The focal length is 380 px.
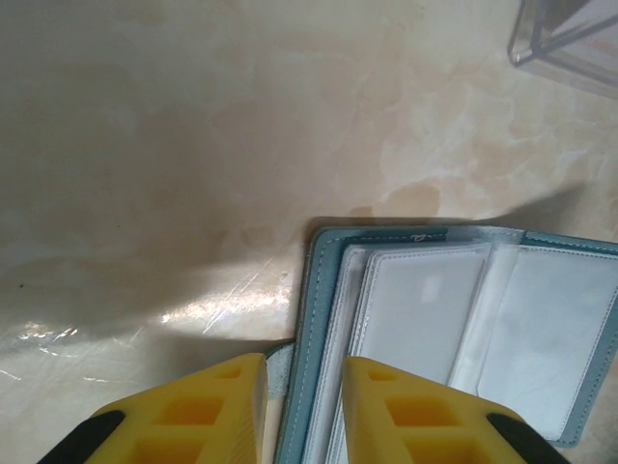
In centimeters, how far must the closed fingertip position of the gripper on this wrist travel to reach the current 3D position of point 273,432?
6.1

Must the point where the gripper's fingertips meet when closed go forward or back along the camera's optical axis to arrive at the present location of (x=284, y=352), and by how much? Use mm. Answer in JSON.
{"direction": "forward", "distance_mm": 34}

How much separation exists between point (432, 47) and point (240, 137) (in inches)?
2.64

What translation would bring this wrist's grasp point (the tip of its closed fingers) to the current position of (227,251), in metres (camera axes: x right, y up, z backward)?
(-0.022, 0.030, -0.014)

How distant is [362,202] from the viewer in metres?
0.124

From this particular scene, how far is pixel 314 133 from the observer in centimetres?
10.8

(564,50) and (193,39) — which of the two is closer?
(193,39)

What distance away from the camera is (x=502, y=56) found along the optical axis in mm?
131

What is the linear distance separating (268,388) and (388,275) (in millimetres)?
57

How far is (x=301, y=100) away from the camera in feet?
0.337

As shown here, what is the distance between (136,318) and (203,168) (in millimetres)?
44

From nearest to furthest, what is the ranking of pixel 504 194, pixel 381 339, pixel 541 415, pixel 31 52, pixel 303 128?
pixel 31 52 → pixel 303 128 → pixel 381 339 → pixel 504 194 → pixel 541 415

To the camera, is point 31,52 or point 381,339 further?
point 381,339

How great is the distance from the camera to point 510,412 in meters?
0.065

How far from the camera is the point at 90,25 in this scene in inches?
3.02

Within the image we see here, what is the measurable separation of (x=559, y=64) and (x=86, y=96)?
0.538 ft

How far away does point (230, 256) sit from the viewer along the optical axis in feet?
0.356

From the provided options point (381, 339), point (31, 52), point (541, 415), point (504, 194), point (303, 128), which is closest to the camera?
point (31, 52)

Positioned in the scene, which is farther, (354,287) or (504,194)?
(504,194)

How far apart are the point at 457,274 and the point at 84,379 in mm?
124

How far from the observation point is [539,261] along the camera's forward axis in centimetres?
15.7

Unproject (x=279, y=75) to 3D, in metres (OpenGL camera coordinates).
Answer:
(-0.006, 0.041, -0.098)

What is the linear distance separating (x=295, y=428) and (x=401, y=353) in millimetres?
47

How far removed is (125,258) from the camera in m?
0.095

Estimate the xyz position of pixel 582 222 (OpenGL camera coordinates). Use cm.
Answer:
(14.5, 0.6, -19.4)

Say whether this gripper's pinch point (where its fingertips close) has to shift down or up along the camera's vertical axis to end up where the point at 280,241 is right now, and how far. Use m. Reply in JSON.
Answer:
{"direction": "up", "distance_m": 0.032}

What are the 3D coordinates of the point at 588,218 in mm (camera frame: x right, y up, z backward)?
(149, 9, -196)
